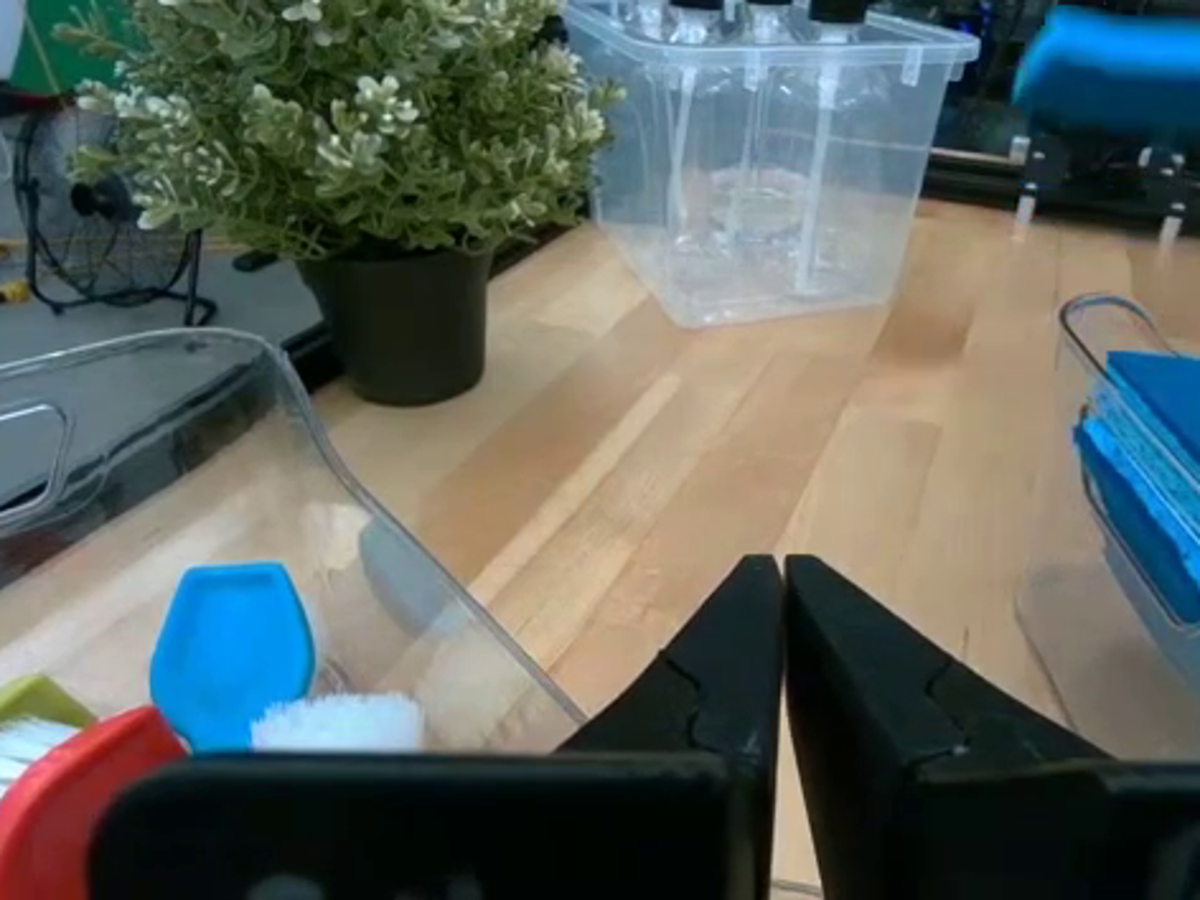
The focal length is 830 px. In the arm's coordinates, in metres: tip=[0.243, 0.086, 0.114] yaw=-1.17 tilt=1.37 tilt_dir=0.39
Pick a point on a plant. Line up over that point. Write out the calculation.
Plant: pixel (362, 120)
Where the gripper would land: below the image
Offset right in the image: about -0.125 m
Offset up in the image: about 0.206 m
Image right, in the arm's axes = (cos(yaw), sin(yaw)) = (cos(-1.17), sin(-1.17)) = (0.390, -0.921)
Image up, in the arm's axes = (-sin(yaw), cos(yaw)) = (0.921, 0.390)
Move = offset right * image right + offset up * image up = -0.125 * (0.390, -0.921) + 0.206 * (0.921, 0.390) = (0.141, 0.195) m
New position = tip + move = (0.243, 0.086) + (0.141, 0.195) = (0.384, 0.281) m
Distance to move = sqrt(0.141^2 + 0.195^2) = 0.241 m
Lined up before moving (within 0.02 m)? 0.241 >= 0.02, so no
